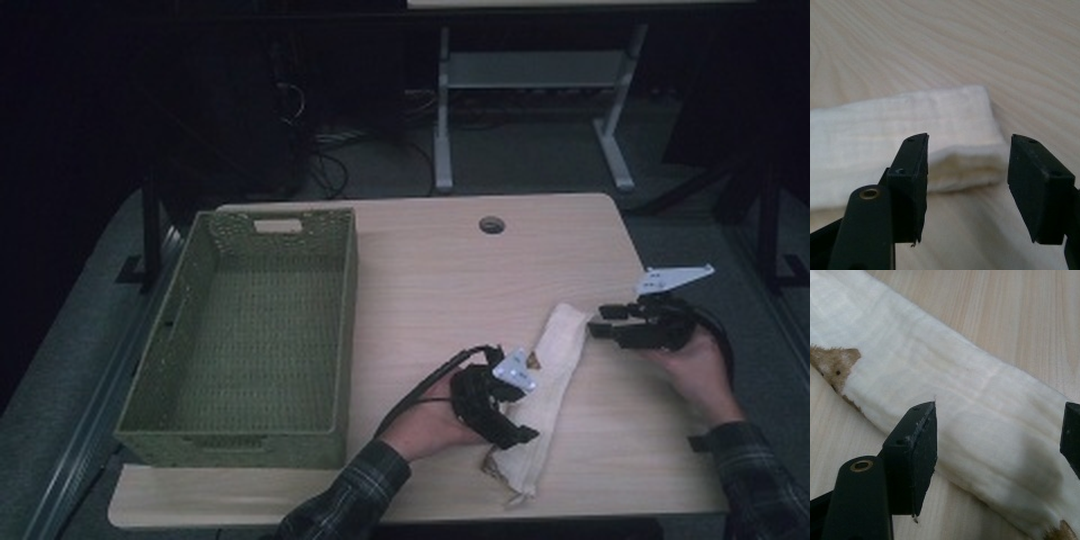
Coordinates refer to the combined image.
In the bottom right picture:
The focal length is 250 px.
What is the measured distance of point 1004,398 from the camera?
14.2cm

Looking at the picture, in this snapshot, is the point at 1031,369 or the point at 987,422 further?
the point at 1031,369

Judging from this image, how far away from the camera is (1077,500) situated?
9.6cm

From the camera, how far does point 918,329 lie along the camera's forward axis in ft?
0.52

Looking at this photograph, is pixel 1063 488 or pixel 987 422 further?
pixel 987 422

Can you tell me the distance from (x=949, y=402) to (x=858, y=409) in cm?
5.1

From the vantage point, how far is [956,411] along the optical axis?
13.6 centimetres

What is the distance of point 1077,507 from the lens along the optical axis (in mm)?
95

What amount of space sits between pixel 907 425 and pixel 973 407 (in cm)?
6.5

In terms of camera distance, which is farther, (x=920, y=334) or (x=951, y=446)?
(x=920, y=334)

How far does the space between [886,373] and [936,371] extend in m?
0.03

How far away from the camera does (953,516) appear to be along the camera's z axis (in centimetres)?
12.1

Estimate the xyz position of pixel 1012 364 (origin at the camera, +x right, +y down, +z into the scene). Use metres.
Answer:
(0.043, -0.025, 0.151)

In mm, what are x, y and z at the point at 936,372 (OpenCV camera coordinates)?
(-5, -19, 150)

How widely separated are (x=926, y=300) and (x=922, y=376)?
7.0 centimetres

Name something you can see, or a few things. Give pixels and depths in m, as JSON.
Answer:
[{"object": "cloth", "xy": [965, 382], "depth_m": 0.146}]

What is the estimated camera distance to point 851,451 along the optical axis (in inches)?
5.47

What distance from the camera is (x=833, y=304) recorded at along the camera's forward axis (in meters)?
0.17
